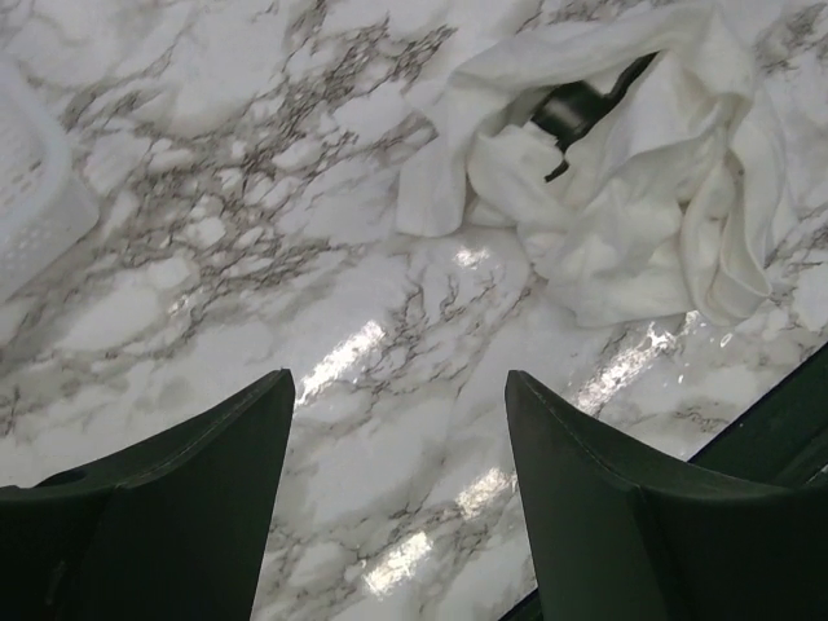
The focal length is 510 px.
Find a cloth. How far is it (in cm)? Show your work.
Position in the image: (665, 219)
Endpoints: (402, 166), (785, 162)
Size in the image = √((785 − 402)² + (166 − 162)²) = 383 px
Real size ≈ 25.7 cm
Distance from the camera = focal length × real size ÷ size in the image = 510 × 25.7 ÷ 383 = 34.2 cm
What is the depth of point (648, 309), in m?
0.361
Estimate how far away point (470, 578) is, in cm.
36.2
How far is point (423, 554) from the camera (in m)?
0.364
